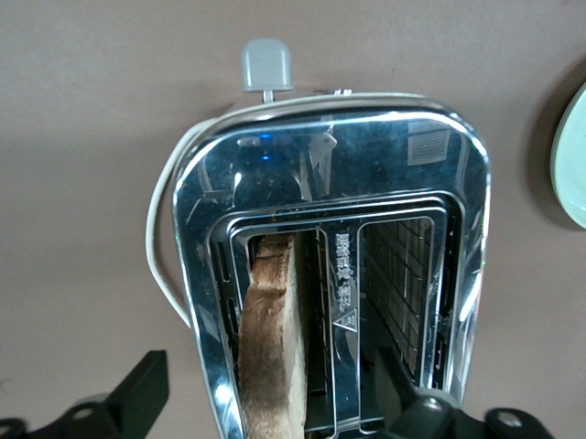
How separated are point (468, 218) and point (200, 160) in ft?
0.414

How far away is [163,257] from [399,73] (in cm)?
28.3

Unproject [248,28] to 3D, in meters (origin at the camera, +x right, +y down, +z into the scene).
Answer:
(-0.039, -0.161, 0.291)

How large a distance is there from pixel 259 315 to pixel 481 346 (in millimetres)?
403

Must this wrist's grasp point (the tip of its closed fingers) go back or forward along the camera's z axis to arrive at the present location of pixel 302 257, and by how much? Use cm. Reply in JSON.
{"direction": "forward", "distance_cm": 2.9}

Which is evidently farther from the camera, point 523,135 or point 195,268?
point 523,135

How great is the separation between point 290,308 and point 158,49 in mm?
247

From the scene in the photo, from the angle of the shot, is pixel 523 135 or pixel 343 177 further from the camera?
pixel 523 135

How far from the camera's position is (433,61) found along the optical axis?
316 millimetres

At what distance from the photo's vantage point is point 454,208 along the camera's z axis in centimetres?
16.6

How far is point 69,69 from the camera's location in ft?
0.941

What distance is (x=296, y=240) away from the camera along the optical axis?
0.185m

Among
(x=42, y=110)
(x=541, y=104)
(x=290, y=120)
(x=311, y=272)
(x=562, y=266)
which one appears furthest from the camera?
(x=562, y=266)

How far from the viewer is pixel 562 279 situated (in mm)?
417

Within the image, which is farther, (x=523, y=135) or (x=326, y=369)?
(x=523, y=135)

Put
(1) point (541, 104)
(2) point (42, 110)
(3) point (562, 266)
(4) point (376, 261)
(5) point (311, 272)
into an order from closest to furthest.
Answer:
(5) point (311, 272) → (4) point (376, 261) → (2) point (42, 110) → (1) point (541, 104) → (3) point (562, 266)

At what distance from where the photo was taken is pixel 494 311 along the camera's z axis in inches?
16.67

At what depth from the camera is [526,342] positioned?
1.467 ft

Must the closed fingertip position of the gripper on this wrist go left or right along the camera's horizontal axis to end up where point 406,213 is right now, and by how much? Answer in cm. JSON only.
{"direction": "right", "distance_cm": 6.1}

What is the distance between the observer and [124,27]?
28.1 centimetres

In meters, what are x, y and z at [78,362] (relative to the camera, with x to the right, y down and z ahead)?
(-0.238, 0.153, 0.385)

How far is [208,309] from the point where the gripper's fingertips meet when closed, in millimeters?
38

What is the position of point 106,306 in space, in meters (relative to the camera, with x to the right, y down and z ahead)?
(-0.196, 0.086, 0.365)

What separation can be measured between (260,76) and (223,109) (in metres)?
0.132

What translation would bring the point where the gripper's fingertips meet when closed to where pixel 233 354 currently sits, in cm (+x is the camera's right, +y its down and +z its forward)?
(-2.1, 0.4, 1.5)

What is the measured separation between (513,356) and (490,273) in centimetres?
13.8

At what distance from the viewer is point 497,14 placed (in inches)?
12.10
